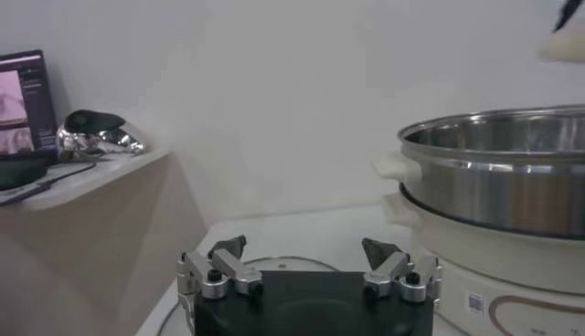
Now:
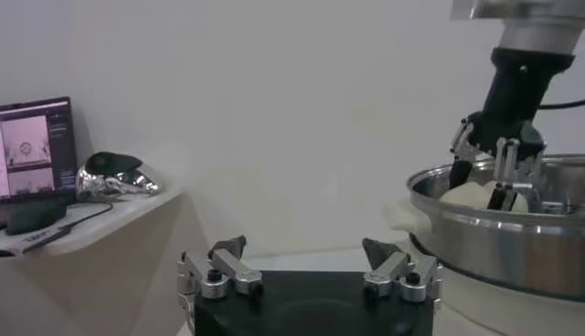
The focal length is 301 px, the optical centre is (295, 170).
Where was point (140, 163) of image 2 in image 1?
[123, 122]
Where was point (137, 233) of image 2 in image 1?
[124, 194]
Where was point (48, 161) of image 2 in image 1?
[25, 120]
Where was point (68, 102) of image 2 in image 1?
[41, 56]
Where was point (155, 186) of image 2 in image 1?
[141, 146]
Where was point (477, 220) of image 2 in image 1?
[469, 164]
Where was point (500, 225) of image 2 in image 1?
[491, 167]
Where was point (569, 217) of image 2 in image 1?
[561, 154]
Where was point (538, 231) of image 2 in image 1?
[529, 171]
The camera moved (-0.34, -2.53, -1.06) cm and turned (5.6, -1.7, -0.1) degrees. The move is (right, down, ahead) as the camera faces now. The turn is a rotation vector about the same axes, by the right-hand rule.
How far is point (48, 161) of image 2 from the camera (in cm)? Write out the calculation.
Same point in image 1: (25, 120)
Lens distortion: small
Without the rotation = (25, 120) rotated by (-5.6, 1.7, 0.1) degrees = (44, 150)
Parallax in y = 150 - 161 = -11 px
Pixels from centre = 150 - 170 = -20 px
Depth = (focal length * move down - pixels from centre * move ahead) / parallax = (301 * (-2.53) - (-20) * (-1.06)) / (-11) = (-761.53 - 21.2) / (-11) = -782.73 / (-11) = 71.2 cm
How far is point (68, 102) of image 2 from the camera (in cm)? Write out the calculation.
Same point in image 1: (41, 56)
Lens distortion: small
Without the rotation = (41, 56) rotated by (-5.6, 1.7, 0.1) degrees = (64, 90)
Parallax in y = 90 - 102 = -12 px
Pixels from centre = 90 - 170 = -80 px
Depth = (focal length * move down - pixels from centre * move ahead) / parallax = (301 * (-2.53) - (-80) * (-1.06)) / (-12) = (-761.53 - 84.8) / (-12) = -846.33 / (-12) = 70.5 cm
